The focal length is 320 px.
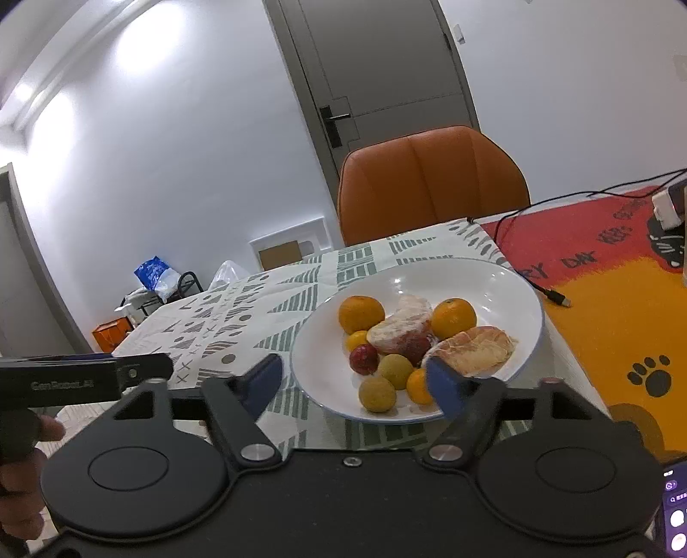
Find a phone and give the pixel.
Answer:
[676, 511]

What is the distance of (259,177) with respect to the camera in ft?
5.42

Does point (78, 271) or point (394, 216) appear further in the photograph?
point (78, 271)

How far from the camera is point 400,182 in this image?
2.466ft

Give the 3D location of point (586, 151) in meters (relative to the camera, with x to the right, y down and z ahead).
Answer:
(0.700, -0.396, 0.708)

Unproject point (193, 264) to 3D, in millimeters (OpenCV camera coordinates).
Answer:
(-1017, -125, 1877)

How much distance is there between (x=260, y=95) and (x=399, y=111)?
2.435ft

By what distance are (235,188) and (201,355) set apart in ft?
5.05

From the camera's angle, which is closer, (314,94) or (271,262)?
(314,94)

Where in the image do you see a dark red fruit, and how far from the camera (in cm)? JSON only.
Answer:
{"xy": [363, 358], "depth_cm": 25.1}

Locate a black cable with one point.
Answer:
[554,296]

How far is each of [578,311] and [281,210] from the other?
1666mm

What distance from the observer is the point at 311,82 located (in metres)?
1.42

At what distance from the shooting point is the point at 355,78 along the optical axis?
4.634 feet

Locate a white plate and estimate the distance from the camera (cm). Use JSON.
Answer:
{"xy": [493, 283], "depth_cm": 27.1}

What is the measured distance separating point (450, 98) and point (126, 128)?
1953 mm

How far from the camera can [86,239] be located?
1.80 meters

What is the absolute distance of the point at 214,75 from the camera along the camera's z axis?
54.59 inches

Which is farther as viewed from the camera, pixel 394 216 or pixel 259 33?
pixel 259 33

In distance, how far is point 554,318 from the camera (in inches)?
9.81

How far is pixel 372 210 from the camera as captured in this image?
726mm
